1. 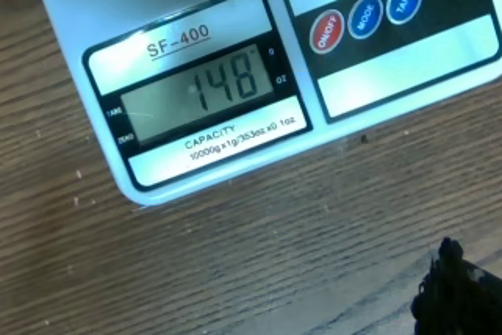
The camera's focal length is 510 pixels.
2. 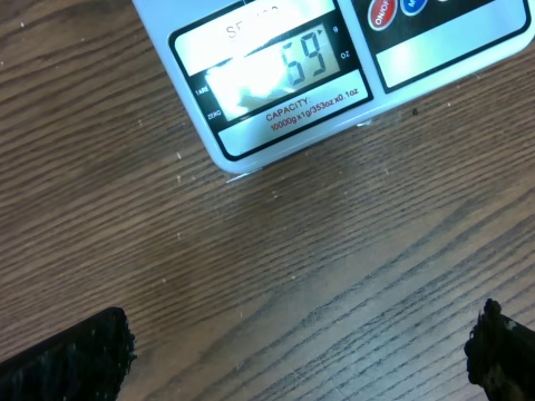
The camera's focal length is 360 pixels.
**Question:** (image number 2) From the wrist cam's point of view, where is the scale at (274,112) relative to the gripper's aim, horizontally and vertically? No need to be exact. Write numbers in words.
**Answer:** left by one centimetre, up by four centimetres

